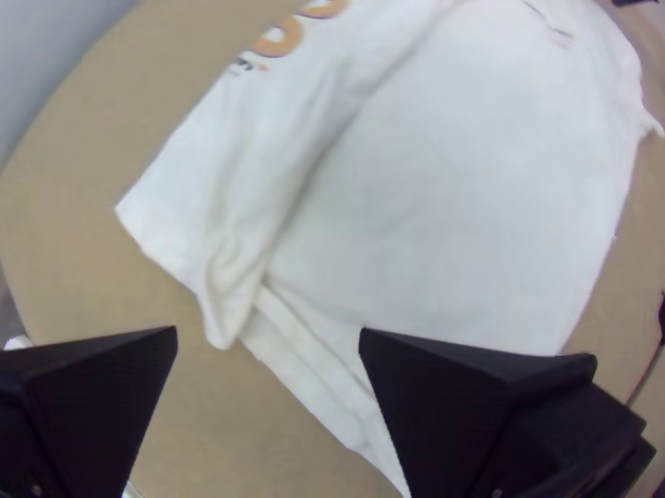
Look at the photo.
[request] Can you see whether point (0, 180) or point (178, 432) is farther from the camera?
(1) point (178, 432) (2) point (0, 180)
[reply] (2)
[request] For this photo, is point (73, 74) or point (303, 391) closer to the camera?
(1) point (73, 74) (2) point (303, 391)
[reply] (2)
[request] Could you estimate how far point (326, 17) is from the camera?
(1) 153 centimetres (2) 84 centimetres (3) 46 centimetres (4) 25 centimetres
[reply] (4)
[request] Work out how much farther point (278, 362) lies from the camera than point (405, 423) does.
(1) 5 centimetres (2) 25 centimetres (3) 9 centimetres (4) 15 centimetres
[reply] (4)
